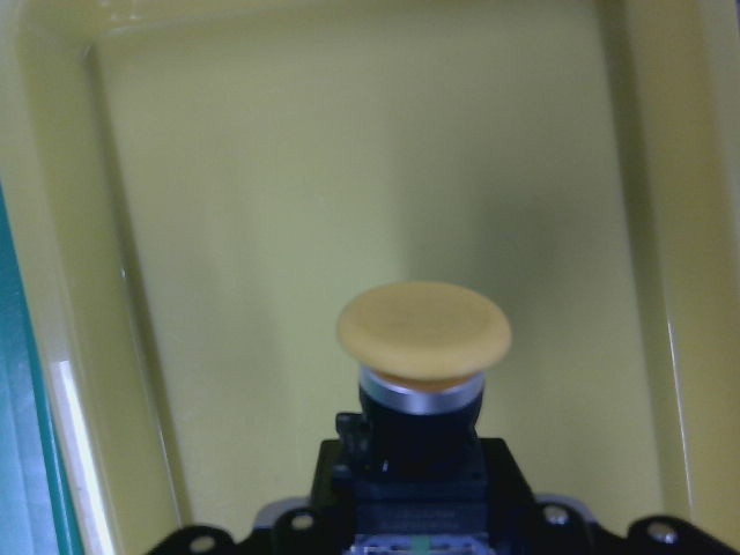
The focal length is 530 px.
side-to-side offset of the yellow-capped button at (424, 330) from fingertips
0.1 cm right
distance camera the yellow-capped button at (424, 330)
13.5 cm
